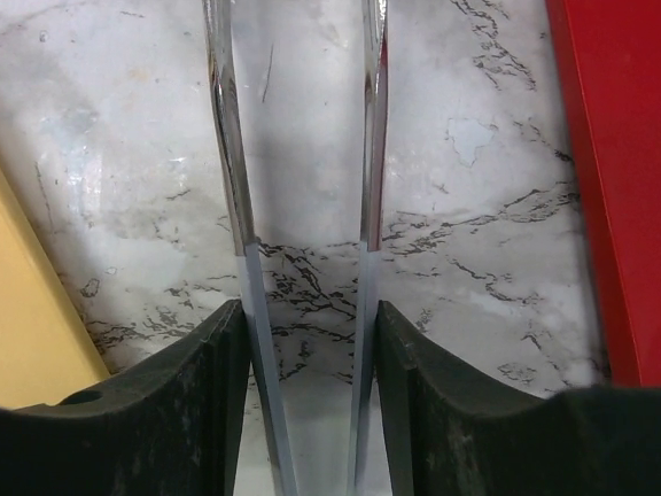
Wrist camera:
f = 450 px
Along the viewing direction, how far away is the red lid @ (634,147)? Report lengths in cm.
14.3cm.
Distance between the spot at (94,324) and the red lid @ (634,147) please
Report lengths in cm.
18.7cm.
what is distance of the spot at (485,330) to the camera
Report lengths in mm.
157mm.
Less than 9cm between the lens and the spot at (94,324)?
No.
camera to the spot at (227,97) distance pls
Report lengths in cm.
14.4cm.
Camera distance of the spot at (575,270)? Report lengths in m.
0.155m.
